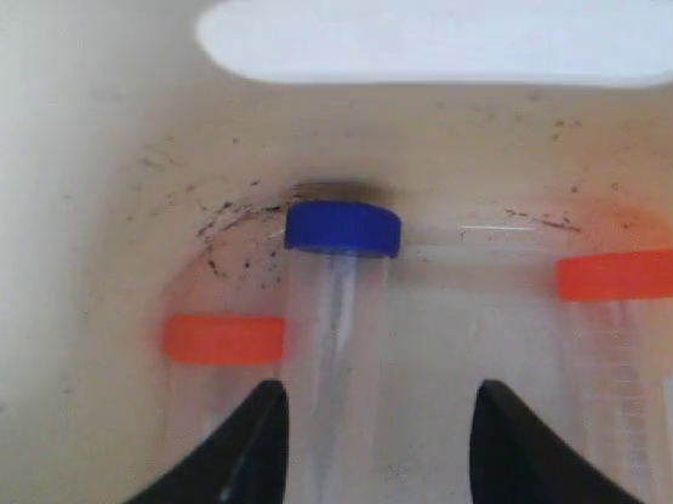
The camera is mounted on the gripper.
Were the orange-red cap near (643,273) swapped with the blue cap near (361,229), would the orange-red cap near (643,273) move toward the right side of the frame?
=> No
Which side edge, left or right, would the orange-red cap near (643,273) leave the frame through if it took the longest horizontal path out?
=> Left
